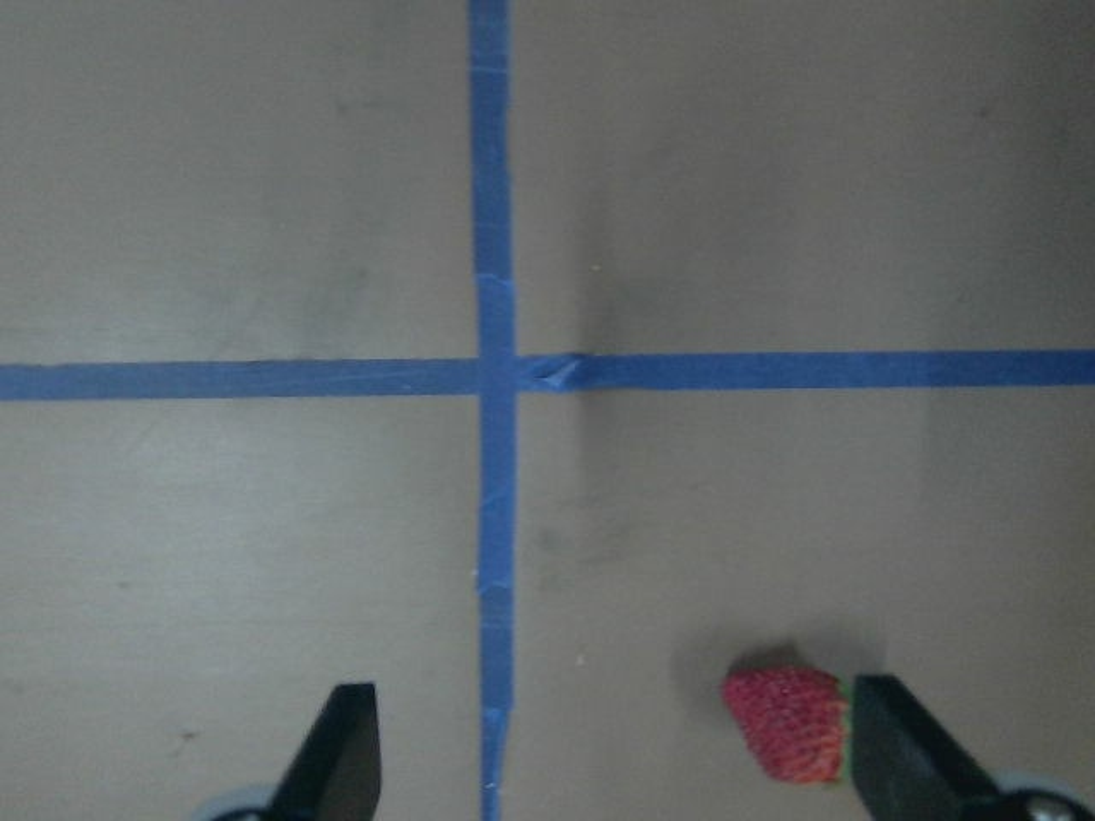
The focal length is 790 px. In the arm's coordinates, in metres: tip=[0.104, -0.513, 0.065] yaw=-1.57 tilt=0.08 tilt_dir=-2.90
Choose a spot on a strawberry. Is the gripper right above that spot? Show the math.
Strawberry: pixel (789, 710)
Going straight down, the gripper lands at: (589, 571)
Gap right in the image ~ 0.052 m
Gap up in the image ~ -0.033 m
Image right, in the arm's axes = (cos(yaw), sin(yaw)) = (cos(-1.57), sin(-1.57)) = (0.001, -1.000)
Image up, in the arm's axes = (-sin(yaw), cos(yaw)) = (1.000, 0.001)
Move = gap right * image right + gap up * image up = 0.052 * (0.001, -1.000) + (-0.033) * (1.000, 0.001) = (-0.033, -0.052) m
Goal = tip + move = (0.104, -0.513) + (-0.033, -0.052) = (0.071, -0.565) m
Length of the move = sqrt((-0.033)**2 + (-0.052)**2) = 0.062 m
Lined up (within 0.02 m)? 0.062 >= 0.02, so no
